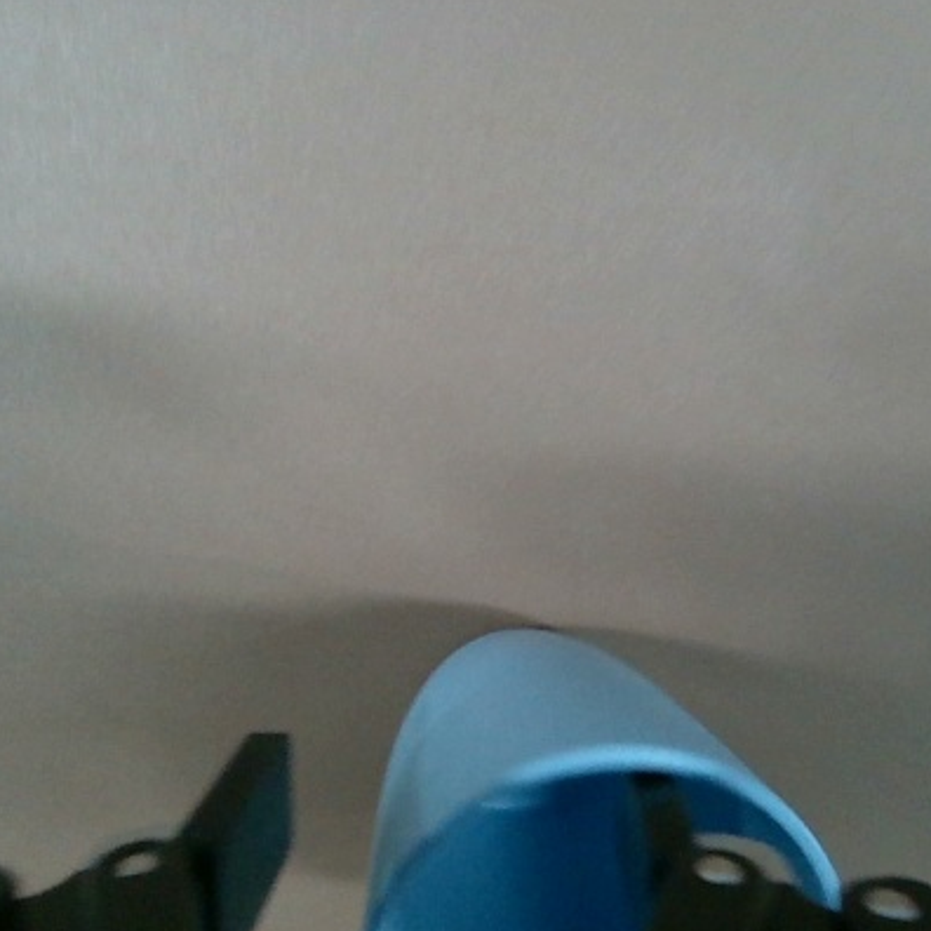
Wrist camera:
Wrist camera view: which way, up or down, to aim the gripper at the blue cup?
down
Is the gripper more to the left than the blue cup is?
yes
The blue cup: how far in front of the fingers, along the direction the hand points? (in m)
0.046 m
